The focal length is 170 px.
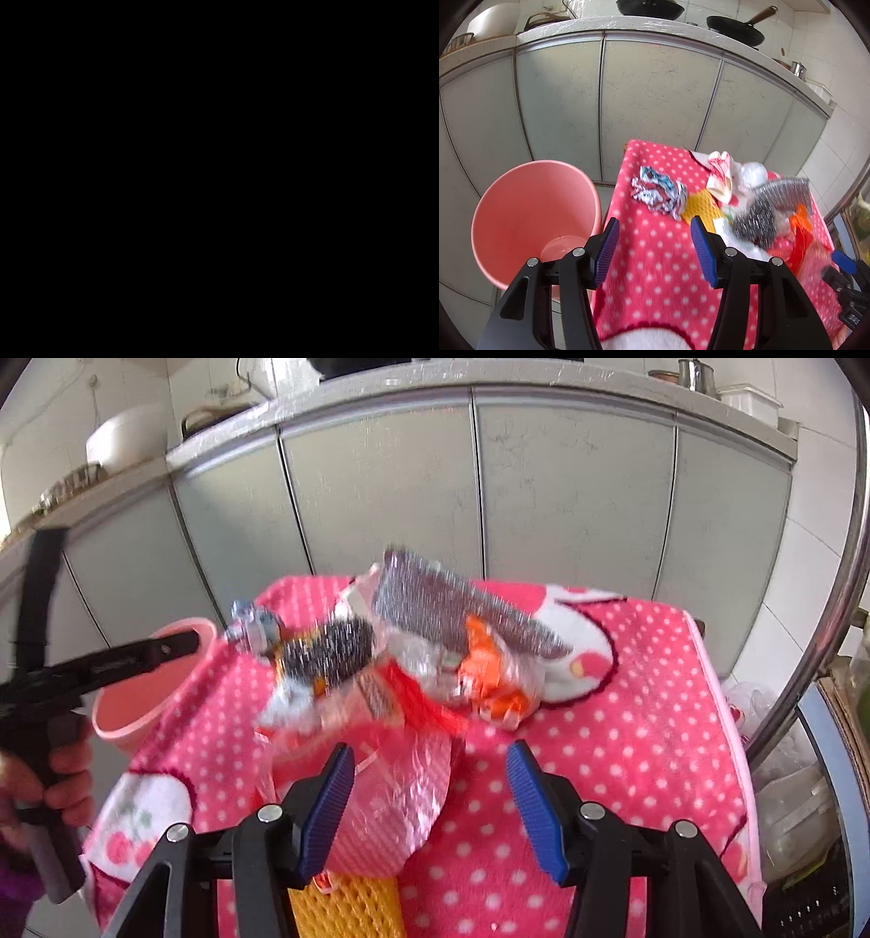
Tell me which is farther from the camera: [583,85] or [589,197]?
[583,85]

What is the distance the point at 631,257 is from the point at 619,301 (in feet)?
0.172

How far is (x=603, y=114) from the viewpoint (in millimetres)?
549

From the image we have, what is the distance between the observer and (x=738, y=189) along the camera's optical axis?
0.255m

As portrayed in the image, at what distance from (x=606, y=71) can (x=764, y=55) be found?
1.800 ft

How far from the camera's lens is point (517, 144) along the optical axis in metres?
0.513

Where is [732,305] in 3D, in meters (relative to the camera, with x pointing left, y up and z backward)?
(-0.028, -0.047, -0.042)

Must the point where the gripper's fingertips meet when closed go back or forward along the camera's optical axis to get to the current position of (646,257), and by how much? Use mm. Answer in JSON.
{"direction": "forward", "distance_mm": 36}

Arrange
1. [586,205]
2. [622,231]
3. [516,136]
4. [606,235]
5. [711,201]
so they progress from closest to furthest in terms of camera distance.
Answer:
1. [606,235]
2. [622,231]
3. [711,201]
4. [586,205]
5. [516,136]

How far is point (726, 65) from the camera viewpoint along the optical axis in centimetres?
42.5

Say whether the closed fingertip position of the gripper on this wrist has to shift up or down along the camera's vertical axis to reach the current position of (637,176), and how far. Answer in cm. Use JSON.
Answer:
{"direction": "up", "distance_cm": 3.6}

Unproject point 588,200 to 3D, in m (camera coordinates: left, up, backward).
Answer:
(0.100, -0.035, -0.236)

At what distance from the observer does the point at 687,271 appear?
0.162 m

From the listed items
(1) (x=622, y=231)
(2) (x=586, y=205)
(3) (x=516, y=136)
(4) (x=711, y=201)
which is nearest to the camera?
(1) (x=622, y=231)

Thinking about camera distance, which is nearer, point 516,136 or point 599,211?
point 599,211

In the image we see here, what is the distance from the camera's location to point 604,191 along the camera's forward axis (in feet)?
2.615

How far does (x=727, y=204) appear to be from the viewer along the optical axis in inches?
9.50

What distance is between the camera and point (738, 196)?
25.6 centimetres

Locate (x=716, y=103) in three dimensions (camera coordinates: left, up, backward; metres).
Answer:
(-0.220, 0.263, -0.527)

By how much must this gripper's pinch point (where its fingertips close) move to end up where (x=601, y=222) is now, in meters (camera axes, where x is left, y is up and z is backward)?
(0.063, -0.019, -0.056)

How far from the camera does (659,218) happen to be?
20.6 centimetres

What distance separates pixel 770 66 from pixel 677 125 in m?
0.442

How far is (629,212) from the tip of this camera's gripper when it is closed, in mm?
77

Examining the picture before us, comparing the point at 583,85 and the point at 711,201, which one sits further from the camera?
the point at 583,85

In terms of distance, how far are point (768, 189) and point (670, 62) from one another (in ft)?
1.512

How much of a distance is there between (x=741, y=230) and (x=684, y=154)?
0.577 ft

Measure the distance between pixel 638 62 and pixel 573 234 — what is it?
1.735 feet
